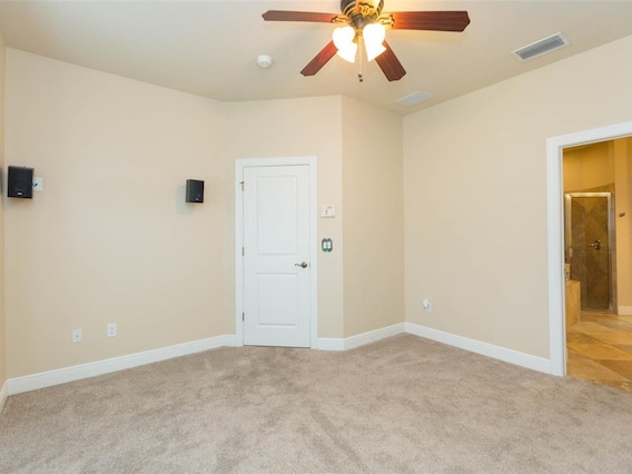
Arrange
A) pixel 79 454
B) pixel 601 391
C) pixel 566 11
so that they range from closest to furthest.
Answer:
pixel 79 454 → pixel 566 11 → pixel 601 391

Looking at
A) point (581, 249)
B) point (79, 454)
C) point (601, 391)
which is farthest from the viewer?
point (581, 249)

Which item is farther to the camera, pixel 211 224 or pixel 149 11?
pixel 211 224

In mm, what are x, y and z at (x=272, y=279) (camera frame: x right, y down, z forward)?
(-509, 491, 3643)

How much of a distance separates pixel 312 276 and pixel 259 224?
85 cm

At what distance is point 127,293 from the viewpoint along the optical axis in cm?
310

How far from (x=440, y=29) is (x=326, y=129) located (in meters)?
1.85

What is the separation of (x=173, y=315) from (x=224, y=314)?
1.82 ft

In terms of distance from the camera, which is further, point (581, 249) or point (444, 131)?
point (581, 249)

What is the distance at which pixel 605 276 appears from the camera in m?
4.78

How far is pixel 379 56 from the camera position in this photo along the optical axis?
6.76 ft

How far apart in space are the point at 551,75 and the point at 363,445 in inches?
135

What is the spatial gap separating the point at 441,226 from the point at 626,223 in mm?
2998

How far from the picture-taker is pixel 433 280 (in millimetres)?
3881

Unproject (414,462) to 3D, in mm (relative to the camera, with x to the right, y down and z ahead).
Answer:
(550, 1262, 1781)

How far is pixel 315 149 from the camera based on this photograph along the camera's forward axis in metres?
3.56

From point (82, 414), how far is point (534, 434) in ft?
10.1

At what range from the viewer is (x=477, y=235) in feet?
11.3

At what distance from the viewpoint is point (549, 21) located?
7.51 feet

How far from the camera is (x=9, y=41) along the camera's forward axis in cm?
248

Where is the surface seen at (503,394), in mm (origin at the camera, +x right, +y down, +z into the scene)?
(1490, 1253, 2536)

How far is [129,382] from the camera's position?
2765 millimetres

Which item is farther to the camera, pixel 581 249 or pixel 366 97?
pixel 581 249
